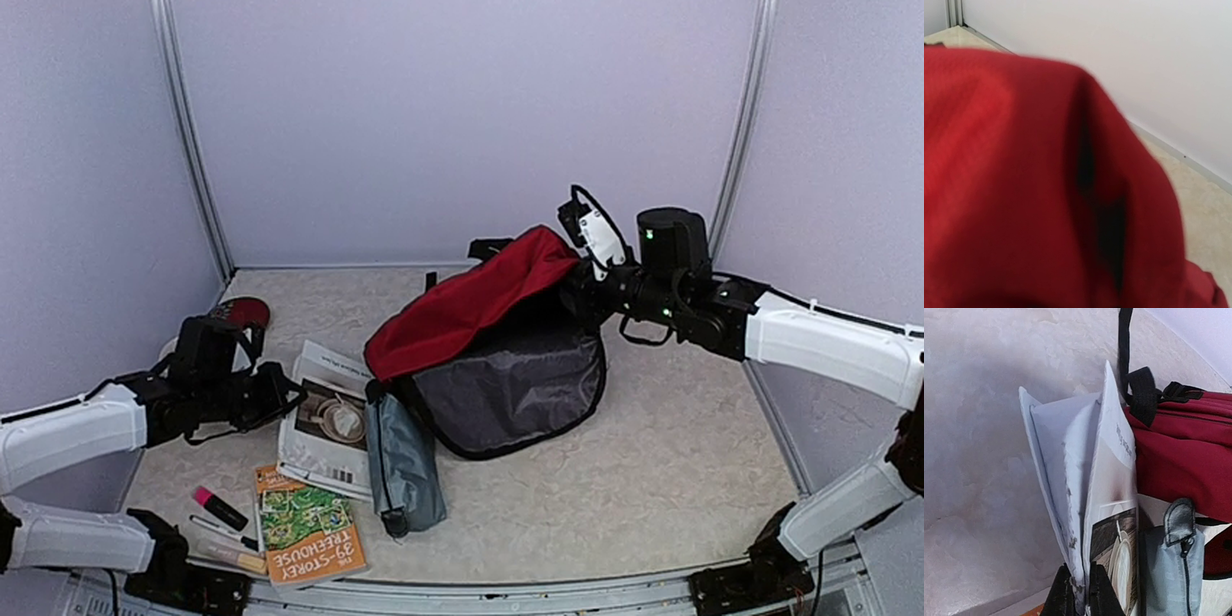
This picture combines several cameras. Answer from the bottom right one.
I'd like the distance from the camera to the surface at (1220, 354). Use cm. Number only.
57.3

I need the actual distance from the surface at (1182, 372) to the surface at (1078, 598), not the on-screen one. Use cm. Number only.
49.5

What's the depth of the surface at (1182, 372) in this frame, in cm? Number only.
43.6

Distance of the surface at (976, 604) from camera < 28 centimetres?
Yes.

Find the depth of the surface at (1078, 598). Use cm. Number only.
7.3

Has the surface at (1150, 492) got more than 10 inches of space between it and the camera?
No.

